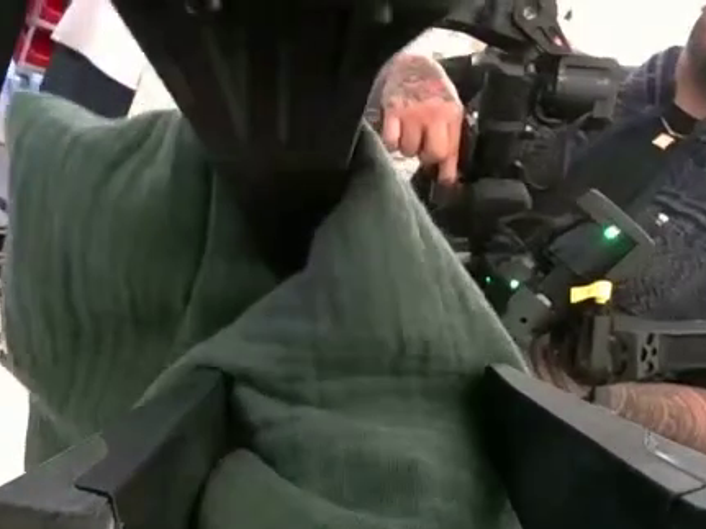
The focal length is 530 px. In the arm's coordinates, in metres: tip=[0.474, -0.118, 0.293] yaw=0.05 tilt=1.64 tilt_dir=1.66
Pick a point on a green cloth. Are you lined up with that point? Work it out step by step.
Green cloth: at (318, 411)
Where the gripper would land if lowered straight down: (355, 392)
Gap right in the image ≈ -0.009 m
Gap up in the image ≈ -0.018 m
Image right, in the arm's axes = (cos(yaw), sin(yaw)) = (cos(0.05), sin(0.05)) = (0.999, 0.050)
Image up, in the arm's axes = (-sin(yaw), cos(yaw)) = (-0.050, 0.999)
Move = gap right × image right + gap up × image up = -0.009 × (0.999, 0.050) + (-0.018) × (-0.050, 0.999) = (-0.008, -0.018) m
Goal = tip + move = (0.474, -0.118) + (-0.008, -0.018) = (0.466, -0.136) m
Distance to move = √((-0.008)² + (-0.018)²) = 0.01970 m
Lined up (within 0.02 m)? 0.01970 < 0.02, so yes
